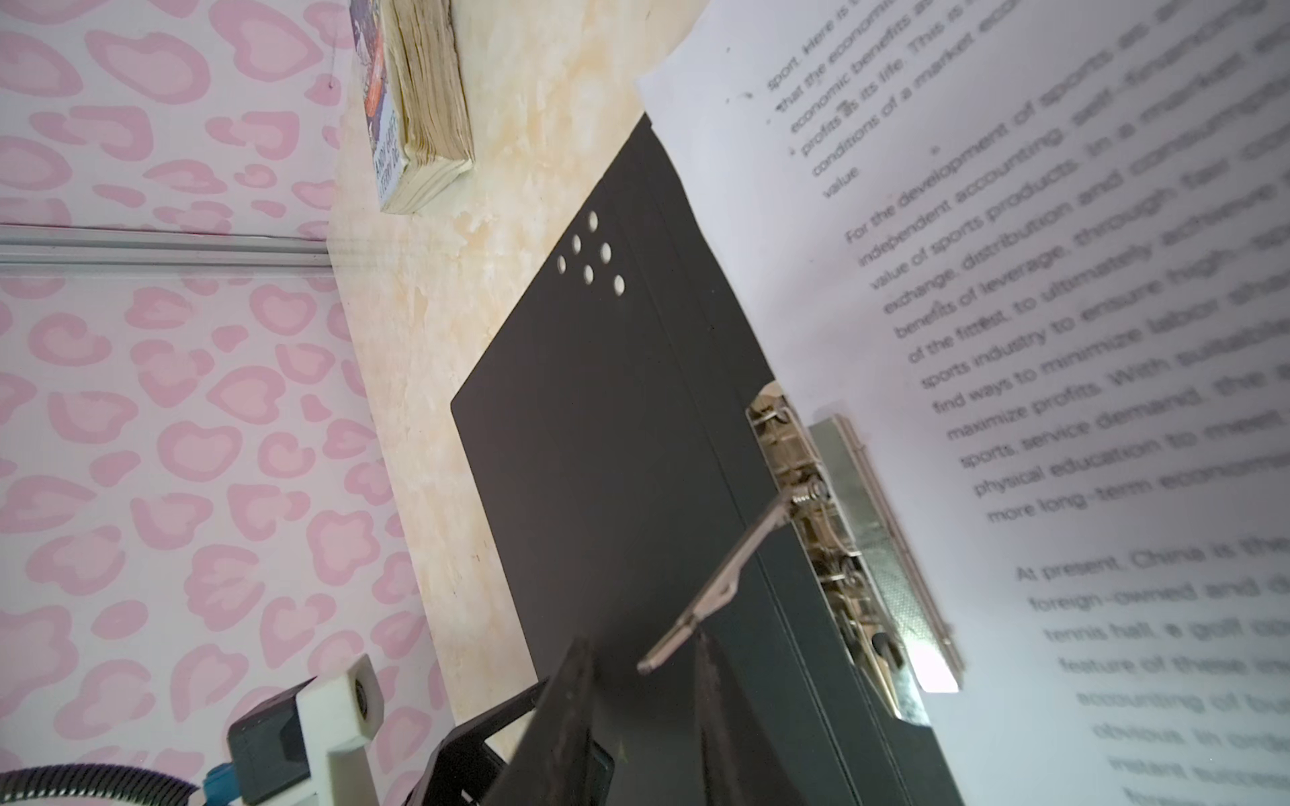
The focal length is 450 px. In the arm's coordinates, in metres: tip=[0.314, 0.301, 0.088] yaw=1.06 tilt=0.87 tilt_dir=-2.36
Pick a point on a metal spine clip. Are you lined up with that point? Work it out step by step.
Metal spine clip: pixel (837, 545)
Spot straight below the gripper: (812, 534)
Error right in the picture: about 0.007 m
Error up in the picture: about -0.001 m
Picture right, in the arm's axes = (cos(yaw), sin(yaw)) = (cos(1.06), sin(1.06)) = (0.489, 0.872)
Picture up, in the arm's axes = (-sin(yaw), cos(yaw)) = (-0.872, 0.489)
Move = error right * picture right + error up * picture up = 0.007 * (0.489, 0.872) + (-0.001) * (-0.872, 0.489) = (0.004, 0.006) m
Goal = tip + move = (0.314, 0.301) + (0.004, 0.006) = (0.318, 0.307) m
Length of the move = sqrt(0.004^2 + 0.006^2) = 0.007 m
Lined up (within 0.02 m)? 0.007 < 0.02, so yes
